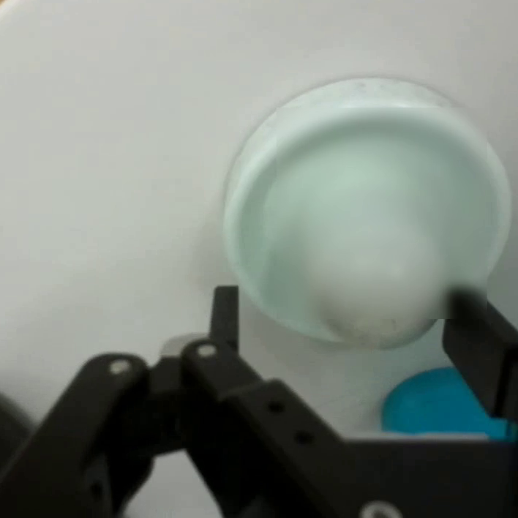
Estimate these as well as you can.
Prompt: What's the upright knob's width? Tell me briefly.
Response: Best guess: 108 mm.

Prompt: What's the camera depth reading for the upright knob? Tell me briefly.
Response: About 159 mm from the camera.

